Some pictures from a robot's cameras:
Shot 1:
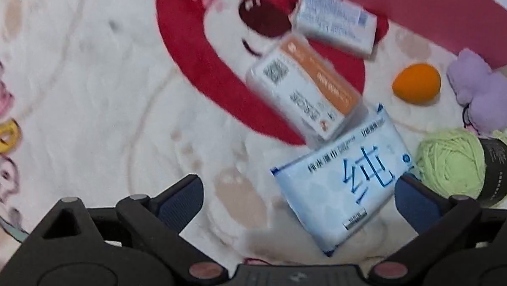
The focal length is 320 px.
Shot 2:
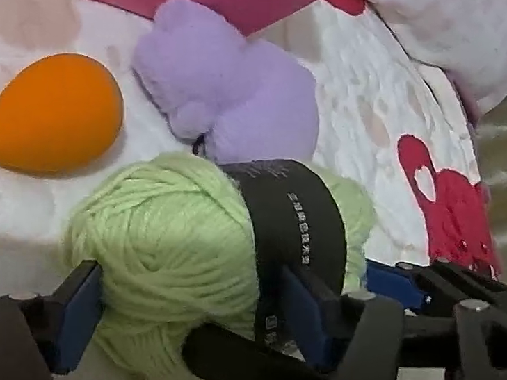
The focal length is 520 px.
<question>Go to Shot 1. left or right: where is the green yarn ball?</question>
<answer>right</answer>
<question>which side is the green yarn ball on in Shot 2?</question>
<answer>left</answer>
